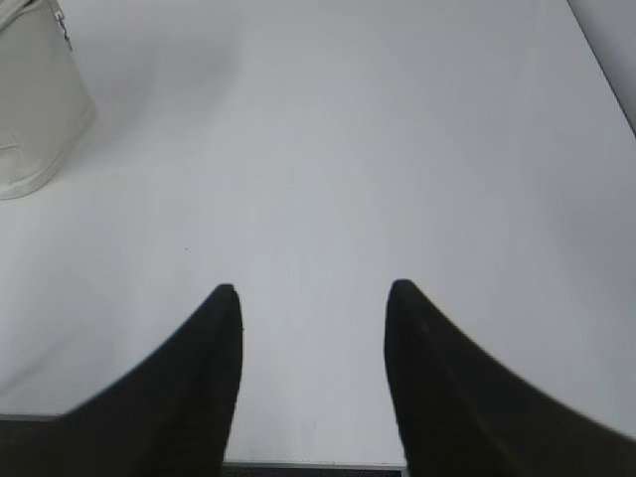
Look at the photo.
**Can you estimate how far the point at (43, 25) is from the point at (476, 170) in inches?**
14.1 inches.

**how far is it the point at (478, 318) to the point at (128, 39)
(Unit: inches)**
18.3 inches.

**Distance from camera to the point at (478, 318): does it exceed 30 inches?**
Nope.

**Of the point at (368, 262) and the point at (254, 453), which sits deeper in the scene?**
The point at (368, 262).

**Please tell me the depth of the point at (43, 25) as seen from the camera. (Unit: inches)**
14.4 inches.

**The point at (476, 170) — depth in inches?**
16.5 inches.

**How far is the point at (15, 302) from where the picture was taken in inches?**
13.9 inches.

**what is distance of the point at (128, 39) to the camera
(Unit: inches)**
21.4 inches.

